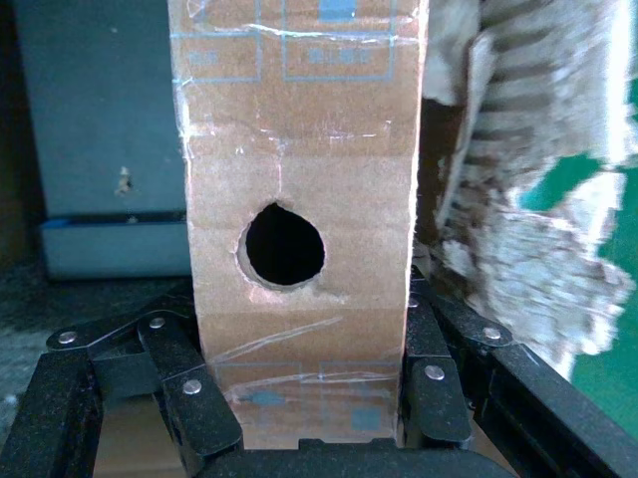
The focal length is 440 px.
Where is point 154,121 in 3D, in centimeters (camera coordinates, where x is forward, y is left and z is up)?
(25.5, 9.9, 7.0)

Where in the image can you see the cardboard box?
(299, 129)

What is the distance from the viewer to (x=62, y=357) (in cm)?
9.4

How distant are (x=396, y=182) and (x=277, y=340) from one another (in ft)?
0.145

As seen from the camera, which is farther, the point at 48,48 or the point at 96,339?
the point at 48,48

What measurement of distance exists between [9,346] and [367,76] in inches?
9.18

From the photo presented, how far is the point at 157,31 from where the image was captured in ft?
0.787

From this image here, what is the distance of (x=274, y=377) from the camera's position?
0.339ft

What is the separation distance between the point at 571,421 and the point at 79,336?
108mm

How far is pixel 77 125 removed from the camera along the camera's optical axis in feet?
0.821

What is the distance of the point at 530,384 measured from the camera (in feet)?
0.299

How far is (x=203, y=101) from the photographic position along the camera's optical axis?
0.083 meters

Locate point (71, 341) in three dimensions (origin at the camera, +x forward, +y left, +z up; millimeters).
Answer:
(100, 59, -24)

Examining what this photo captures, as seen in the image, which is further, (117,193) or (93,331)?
(117,193)

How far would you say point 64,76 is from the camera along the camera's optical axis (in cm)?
24.0

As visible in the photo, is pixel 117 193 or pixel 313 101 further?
pixel 117 193

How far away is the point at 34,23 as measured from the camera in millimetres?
230
